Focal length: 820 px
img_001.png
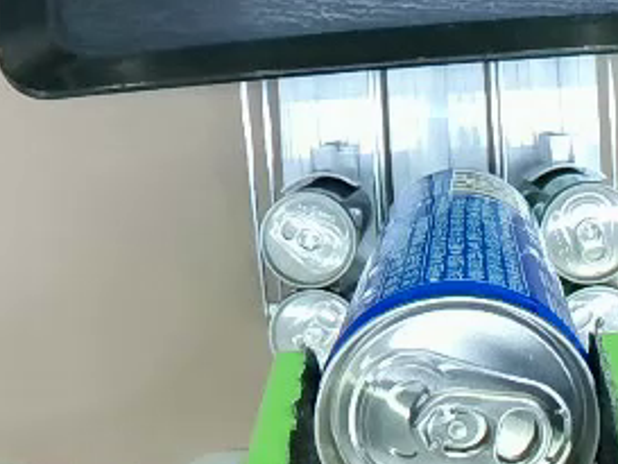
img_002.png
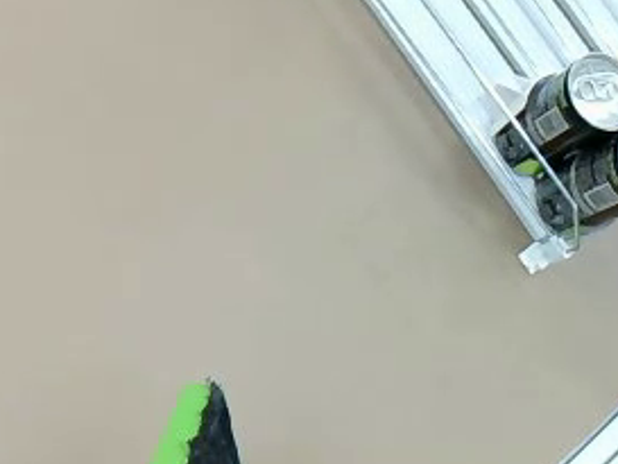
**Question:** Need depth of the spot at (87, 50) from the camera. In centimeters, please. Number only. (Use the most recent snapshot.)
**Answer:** 53.7

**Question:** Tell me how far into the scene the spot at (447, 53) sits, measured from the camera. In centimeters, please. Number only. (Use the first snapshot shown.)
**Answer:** 33.7

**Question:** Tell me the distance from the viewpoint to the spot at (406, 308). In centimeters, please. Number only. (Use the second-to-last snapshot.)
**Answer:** 13.9

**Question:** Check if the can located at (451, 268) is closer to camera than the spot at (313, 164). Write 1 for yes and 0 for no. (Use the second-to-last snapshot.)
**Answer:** 1

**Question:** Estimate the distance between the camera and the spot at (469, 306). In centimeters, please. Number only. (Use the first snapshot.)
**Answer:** 13.8

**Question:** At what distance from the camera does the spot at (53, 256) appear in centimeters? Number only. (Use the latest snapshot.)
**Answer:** 51.0

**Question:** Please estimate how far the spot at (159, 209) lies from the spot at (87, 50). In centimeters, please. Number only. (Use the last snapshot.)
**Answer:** 12.0

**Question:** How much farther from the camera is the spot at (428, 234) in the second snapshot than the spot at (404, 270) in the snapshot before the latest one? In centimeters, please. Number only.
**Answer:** 40.8

